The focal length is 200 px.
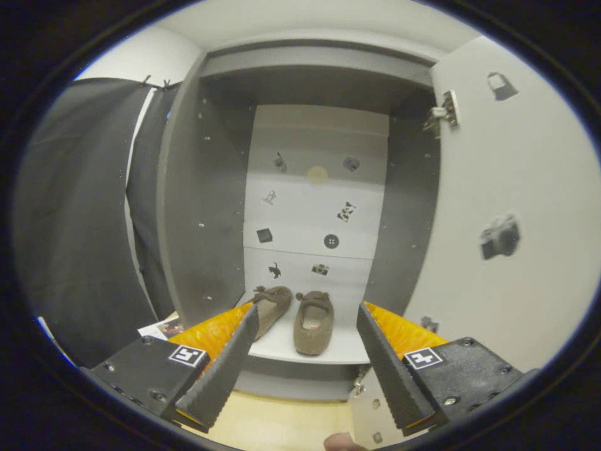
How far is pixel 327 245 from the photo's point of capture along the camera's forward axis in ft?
1.634

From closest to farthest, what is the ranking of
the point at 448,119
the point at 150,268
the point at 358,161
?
1. the point at 448,119
2. the point at 358,161
3. the point at 150,268

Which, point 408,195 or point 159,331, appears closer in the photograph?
point 408,195

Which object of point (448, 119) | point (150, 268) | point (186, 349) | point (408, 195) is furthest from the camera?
point (150, 268)

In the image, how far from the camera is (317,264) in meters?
0.509

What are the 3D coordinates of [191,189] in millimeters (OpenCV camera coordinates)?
(-167, -63, 271)

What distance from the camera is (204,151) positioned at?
282 mm

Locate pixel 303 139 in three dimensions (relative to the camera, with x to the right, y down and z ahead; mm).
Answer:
(7, -245, 458)

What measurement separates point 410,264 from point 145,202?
1.003 meters

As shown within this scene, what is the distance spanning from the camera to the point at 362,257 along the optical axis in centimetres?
49.4

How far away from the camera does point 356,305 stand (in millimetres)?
506

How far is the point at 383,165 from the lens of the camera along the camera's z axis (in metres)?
0.449

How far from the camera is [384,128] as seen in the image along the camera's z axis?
16.85 inches

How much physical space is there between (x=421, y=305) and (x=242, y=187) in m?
0.457

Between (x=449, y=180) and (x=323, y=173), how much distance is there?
32.1cm

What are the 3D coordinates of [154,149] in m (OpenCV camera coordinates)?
(-0.671, -0.400, 0.672)

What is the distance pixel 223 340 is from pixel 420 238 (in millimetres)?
279

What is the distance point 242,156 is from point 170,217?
0.274 metres

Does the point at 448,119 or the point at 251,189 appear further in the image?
the point at 251,189

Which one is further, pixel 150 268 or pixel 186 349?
pixel 150 268

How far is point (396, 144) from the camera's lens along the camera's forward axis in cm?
37.6

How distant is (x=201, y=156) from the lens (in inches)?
10.99

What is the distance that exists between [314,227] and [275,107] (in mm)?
383
